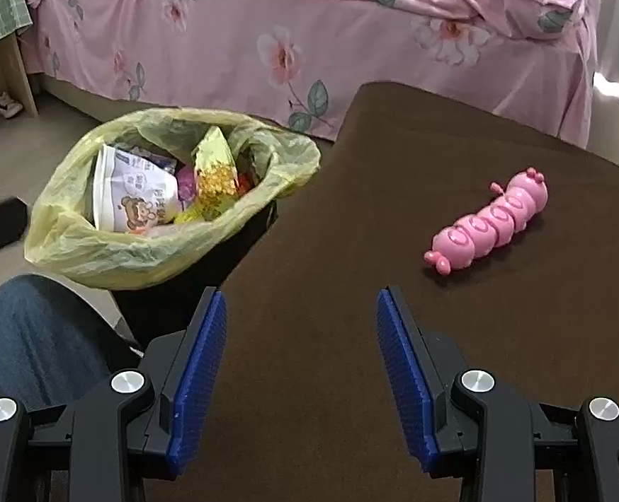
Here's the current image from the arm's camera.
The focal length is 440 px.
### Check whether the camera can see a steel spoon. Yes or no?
No

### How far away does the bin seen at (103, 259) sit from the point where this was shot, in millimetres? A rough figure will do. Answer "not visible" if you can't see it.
~321 mm

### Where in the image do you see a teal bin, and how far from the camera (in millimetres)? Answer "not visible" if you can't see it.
not visible

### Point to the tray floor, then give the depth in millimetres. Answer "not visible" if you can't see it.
not visible

